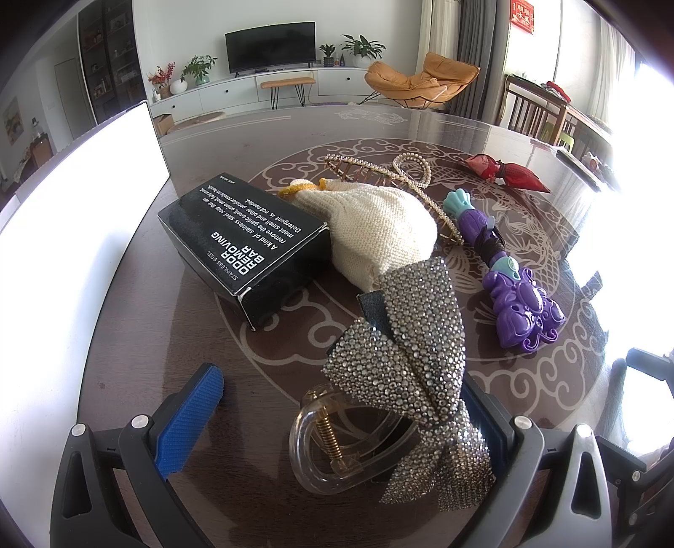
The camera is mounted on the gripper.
### Could you estimate how far the point at <263, 406> is from the camera?
a. 0.07 m b. 0.11 m c. 0.04 m d. 0.03 m
b.

### What is the depth value of the point at <152, 102>?
a. 1.82 m b. 3.43 m
a.

### Say how far the point at <184, 89> is from the point at <263, 406>.
a. 3.28 m b. 1.79 m
a.

### Along the camera's viewing axis, how much farther is the point at <179, 140> than the point at <207, 402>?
a. 0.24 m b. 0.12 m
a.

### For this image, determine the depth of the point at <167, 287>.
a. 0.05 m b. 0.09 m c. 0.15 m d. 0.03 m
c.

